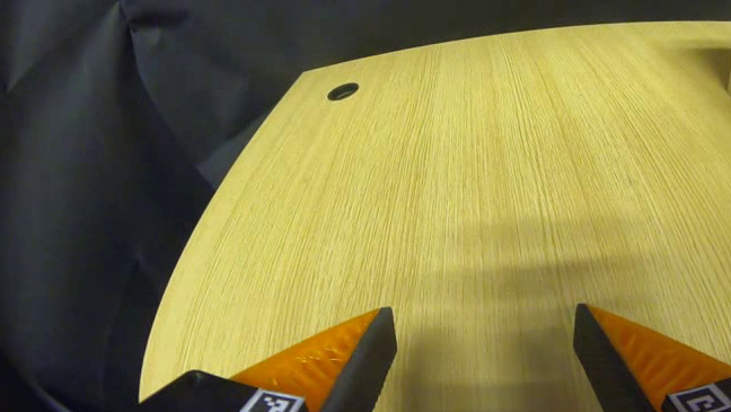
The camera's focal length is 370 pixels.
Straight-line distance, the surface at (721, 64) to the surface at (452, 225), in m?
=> 0.422 metres
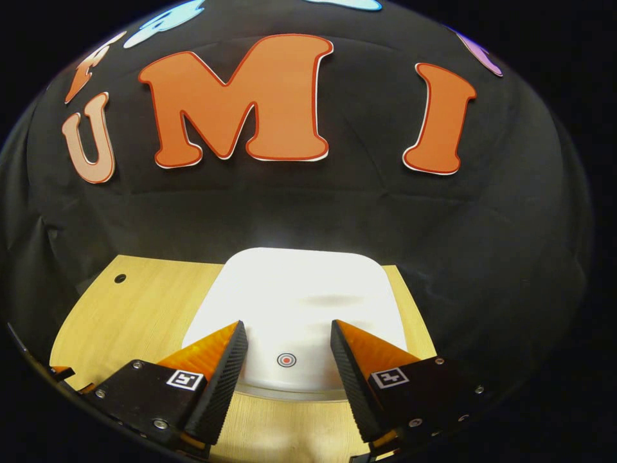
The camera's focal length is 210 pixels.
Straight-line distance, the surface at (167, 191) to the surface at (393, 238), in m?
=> 0.561 metres
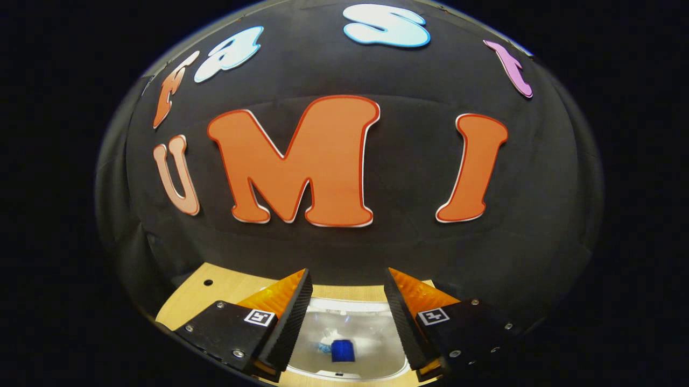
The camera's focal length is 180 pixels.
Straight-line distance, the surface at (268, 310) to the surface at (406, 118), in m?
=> 0.331 metres
